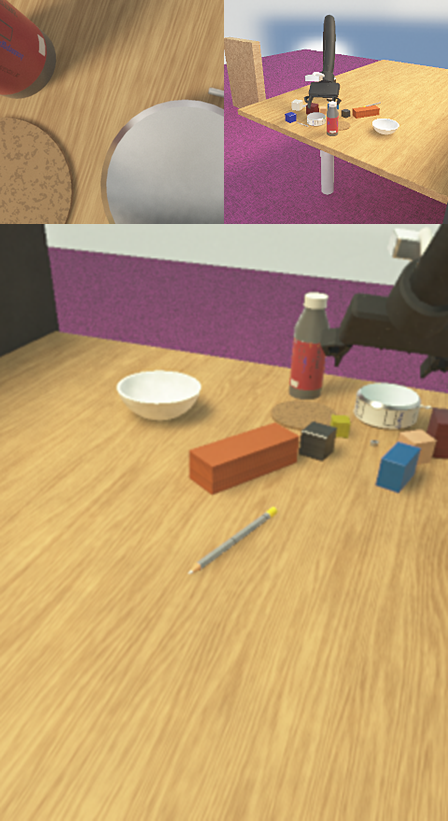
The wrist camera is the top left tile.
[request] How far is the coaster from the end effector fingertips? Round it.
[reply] About 11 cm.
